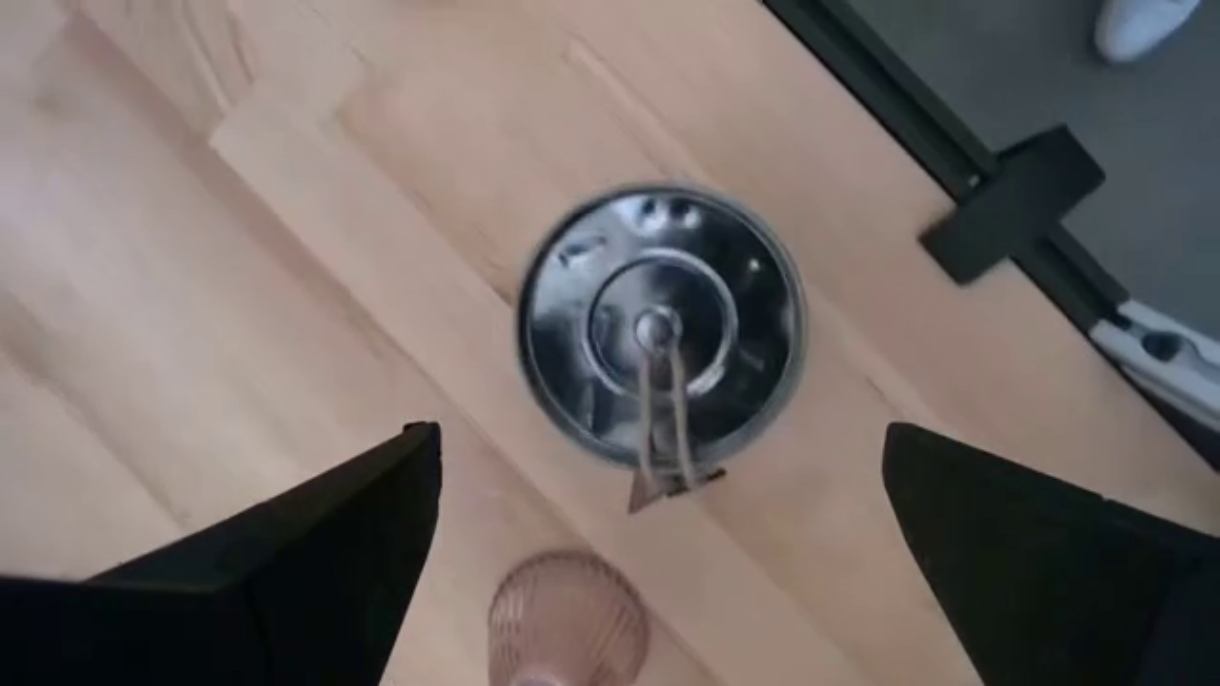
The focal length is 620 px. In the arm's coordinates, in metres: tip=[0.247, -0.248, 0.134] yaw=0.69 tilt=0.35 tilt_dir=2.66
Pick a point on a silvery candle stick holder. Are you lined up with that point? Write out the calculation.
Silvery candle stick holder: at (656, 326)
Where the gripper would land: (683, 415)
Gap right in the image: about -0.007 m
Gap up in the image: about 0.024 m
Image right, in the arm's axes = (cos(yaw), sin(yaw)) = (cos(0.69), sin(0.69)) = (0.771, 0.637)
Image up, in the arm's axes = (-sin(yaw), cos(yaw)) = (-0.637, 0.771)
Move = gap right * image right + gap up * image up = -0.007 * (0.771, 0.637) + 0.024 * (-0.637, 0.771) = (-0.021, 0.014) m
New position = tip + move = (0.247, -0.248) + (-0.021, 0.014) = (0.226, -0.234) m
Distance to move = sqrt((-0.021)^2 + 0.014^2) = 0.025 m
Lined up (within 0.02 m)? 0.025 >= 0.02, so no
